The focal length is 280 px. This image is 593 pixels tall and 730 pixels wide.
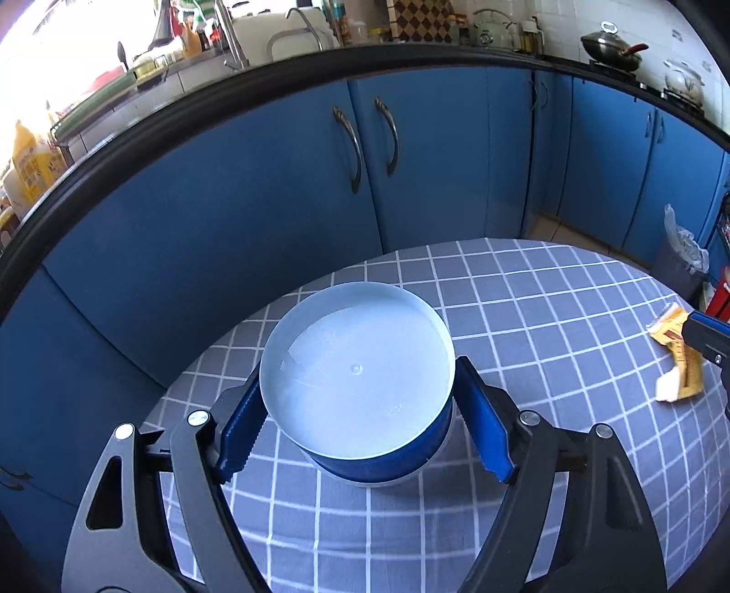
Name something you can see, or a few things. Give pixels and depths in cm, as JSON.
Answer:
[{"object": "blue tub", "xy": [357, 379], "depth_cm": 9.1}]

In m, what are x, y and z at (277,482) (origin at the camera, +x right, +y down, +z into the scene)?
(-0.049, 0.107, 0.128)

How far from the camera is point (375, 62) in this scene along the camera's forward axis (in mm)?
264

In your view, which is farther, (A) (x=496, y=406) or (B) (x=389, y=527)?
(B) (x=389, y=527)

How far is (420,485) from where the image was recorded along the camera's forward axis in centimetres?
11.8

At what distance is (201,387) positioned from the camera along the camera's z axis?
0.586 ft

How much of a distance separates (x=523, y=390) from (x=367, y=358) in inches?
4.21

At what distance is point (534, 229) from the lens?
3.733 ft

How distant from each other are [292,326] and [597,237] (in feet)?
4.816

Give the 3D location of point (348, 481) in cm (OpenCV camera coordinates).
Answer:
(-0.7, 8.6, 10.8)

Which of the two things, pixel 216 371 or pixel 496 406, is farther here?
pixel 216 371

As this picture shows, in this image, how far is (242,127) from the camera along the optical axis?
0.213m

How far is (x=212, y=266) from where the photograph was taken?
10.17 inches

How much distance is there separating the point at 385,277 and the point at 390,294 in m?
0.111

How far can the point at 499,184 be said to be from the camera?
655 millimetres

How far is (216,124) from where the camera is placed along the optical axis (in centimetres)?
19.4

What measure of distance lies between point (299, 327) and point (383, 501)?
0.324ft
